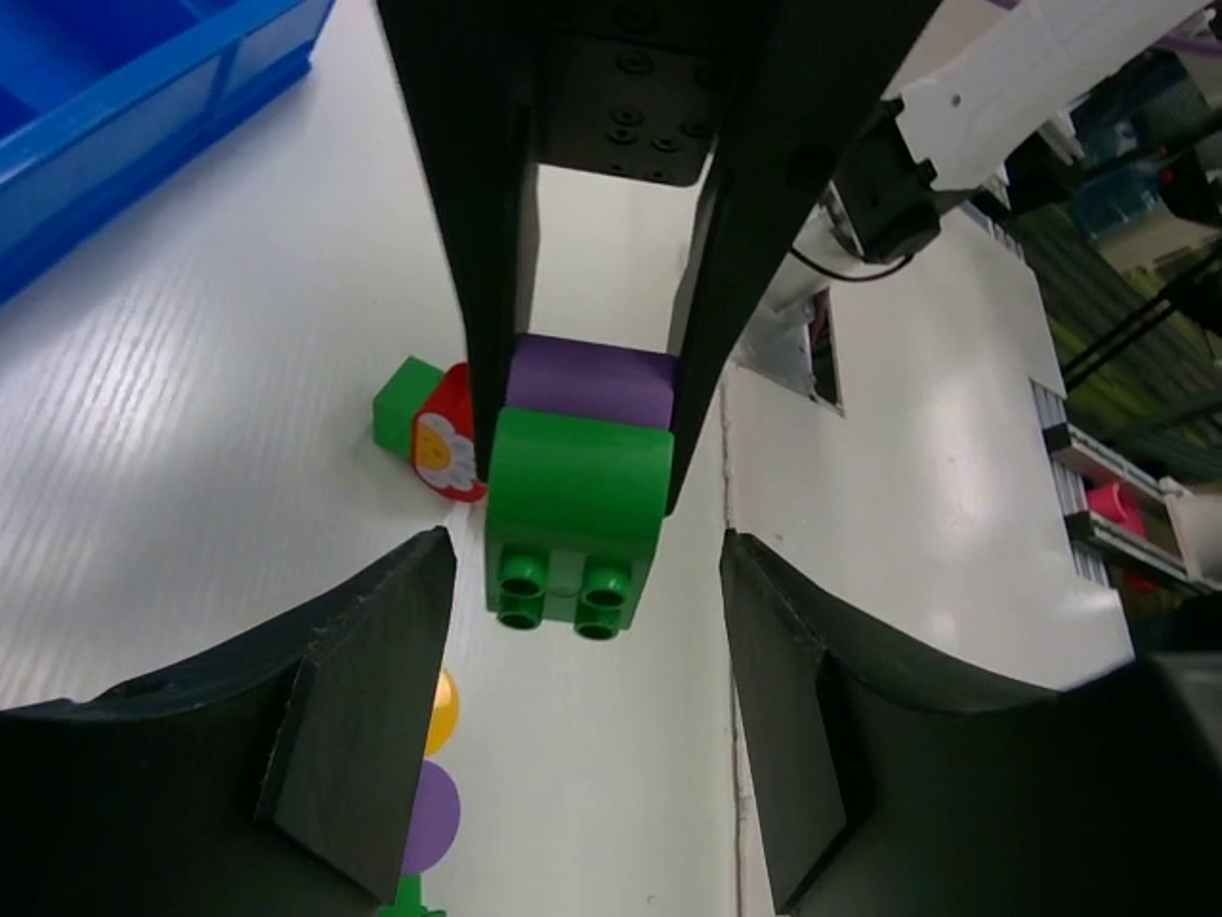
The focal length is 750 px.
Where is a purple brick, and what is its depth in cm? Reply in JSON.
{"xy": [558, 377], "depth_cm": 14.3}
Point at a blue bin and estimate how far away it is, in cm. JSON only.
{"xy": [117, 86], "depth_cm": 23.9}
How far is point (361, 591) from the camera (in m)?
0.111
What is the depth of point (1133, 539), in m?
0.832
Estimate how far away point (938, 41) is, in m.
0.728
